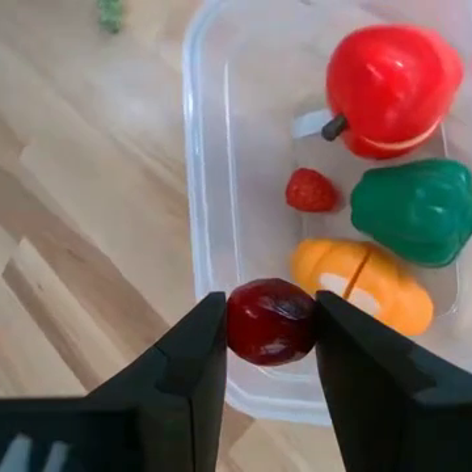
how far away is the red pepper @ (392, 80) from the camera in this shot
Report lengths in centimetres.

The depth is 18 cm.

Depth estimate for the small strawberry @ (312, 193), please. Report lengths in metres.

The depth is 0.22 m.

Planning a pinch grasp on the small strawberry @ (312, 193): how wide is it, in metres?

Around 0.03 m, I'd say.

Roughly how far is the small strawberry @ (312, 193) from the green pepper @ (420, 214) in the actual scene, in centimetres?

Close to 6 cm.

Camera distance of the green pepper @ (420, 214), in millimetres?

Around 178 mm.

